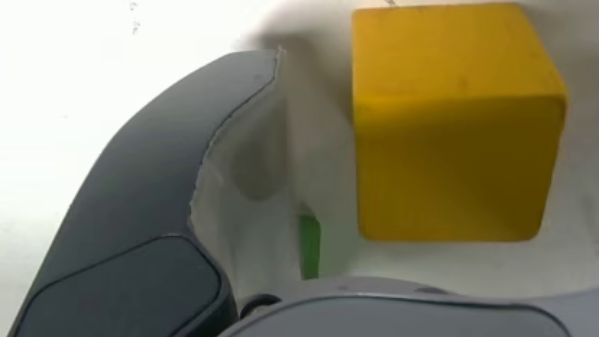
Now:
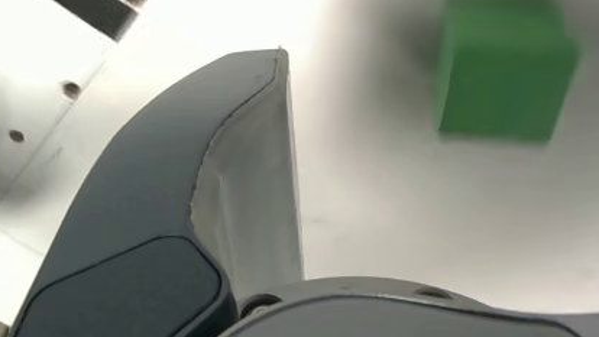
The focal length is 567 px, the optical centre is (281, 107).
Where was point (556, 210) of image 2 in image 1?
out of view
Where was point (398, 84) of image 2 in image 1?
hidden
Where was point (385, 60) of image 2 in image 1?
hidden
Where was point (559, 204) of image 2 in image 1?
out of view
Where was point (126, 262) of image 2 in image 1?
on the gripper
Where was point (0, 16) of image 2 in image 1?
out of view
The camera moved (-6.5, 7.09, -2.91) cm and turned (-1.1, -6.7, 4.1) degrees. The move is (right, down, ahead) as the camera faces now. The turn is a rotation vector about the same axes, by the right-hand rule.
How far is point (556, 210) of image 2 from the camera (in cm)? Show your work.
Same point in image 1: out of view, so can't triangulate
Estimated depth: about 27.4 cm
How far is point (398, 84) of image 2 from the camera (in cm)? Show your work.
Same point in image 1: hidden, so can't triangulate
Estimated depth: about 24.3 cm
